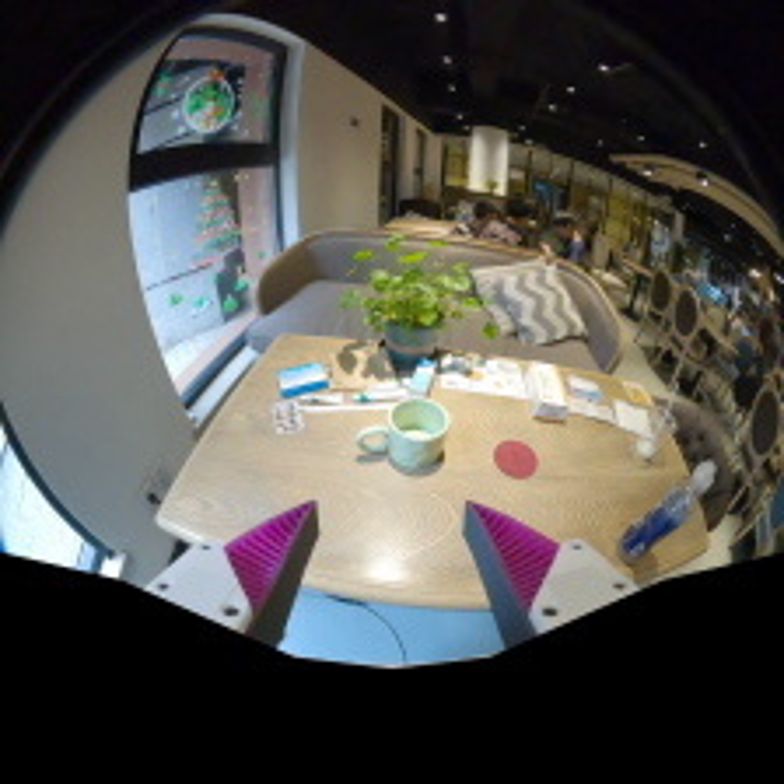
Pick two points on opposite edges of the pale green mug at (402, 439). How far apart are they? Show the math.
True span: about 11.1 cm
Opposite edges: (402, 404), (402, 467)
Apparent span = 467 - 404 = 63 px
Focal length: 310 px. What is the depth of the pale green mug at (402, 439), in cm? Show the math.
Distance = focal length * true span / apparent span = 310 * 11.1 / 63 = 54.6 cm
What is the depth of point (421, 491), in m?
0.482
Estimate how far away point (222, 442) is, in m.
0.533
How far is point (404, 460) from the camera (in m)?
0.511
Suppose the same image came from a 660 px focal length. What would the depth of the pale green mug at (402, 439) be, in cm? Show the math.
Distance = focal length * true span / apparent span = 660 * 11.1 / 63 = 116.3 cm
